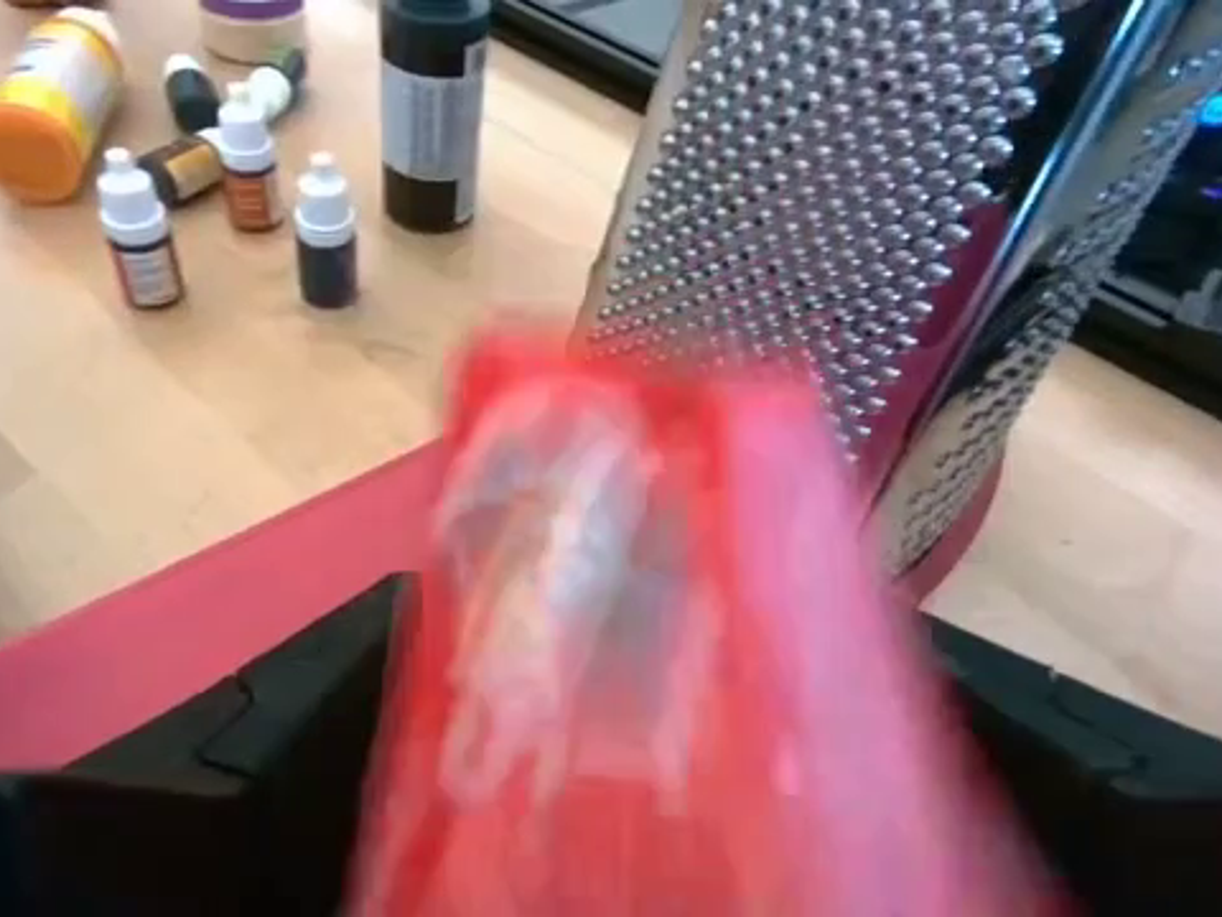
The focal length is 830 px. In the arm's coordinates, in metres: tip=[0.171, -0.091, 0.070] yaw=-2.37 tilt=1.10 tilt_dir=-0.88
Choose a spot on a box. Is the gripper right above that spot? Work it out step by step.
Box: at (477, 640)
Spot straight below the gripper: (607, 602)
Error right in the picture ~ -0.019 m
Error up in the picture ~ -0.019 m
Picture right, in the arm's axes = (cos(yaw), sin(yaw)) = (cos(-2.37), sin(-2.37)) = (-0.717, -0.697)
Picture up, in the arm's axes = (-sin(yaw), cos(yaw)) = (0.697, -0.717)
Move = error right * picture right + error up * picture up = -0.019 * (-0.717, -0.697) + (-0.019) * (0.697, -0.717) = (0.000, 0.027) m
Target = tip + move = (0.171, -0.091) + (0.000, 0.027) = (0.171, -0.064) m
Length of the move = sqrt(0.000**2 + 0.027**2) = 0.027 m
Lined up (within 0.02 m)? 0.027 >= 0.02, so no
